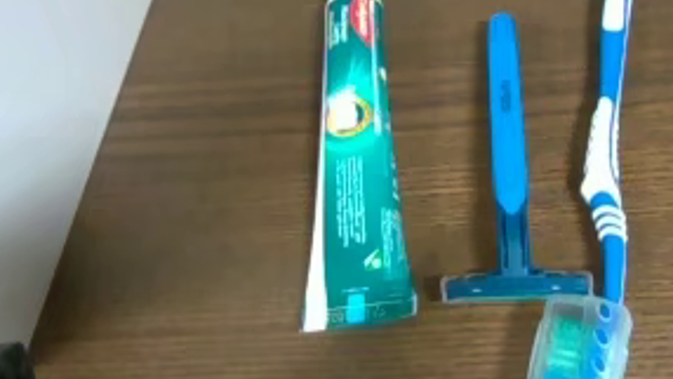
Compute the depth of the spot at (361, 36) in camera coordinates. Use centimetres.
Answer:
27
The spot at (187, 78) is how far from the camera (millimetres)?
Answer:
306
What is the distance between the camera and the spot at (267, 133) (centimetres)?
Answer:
28
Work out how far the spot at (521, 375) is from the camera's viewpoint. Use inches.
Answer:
8
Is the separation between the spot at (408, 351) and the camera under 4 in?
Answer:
No.
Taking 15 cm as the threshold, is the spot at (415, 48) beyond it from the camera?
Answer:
Yes.
